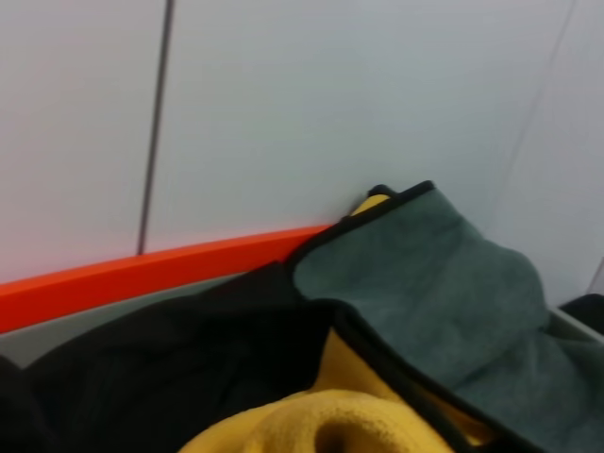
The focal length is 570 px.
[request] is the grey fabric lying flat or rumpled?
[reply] It's rumpled.
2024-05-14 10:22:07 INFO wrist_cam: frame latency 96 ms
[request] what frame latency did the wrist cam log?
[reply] 96 ms
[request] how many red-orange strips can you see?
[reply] There is one.
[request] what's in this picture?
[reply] A blurry close-up of black, grey and yellow material bunched up by a red-orange edge, with pale panels behind.
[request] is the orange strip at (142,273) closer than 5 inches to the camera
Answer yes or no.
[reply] no
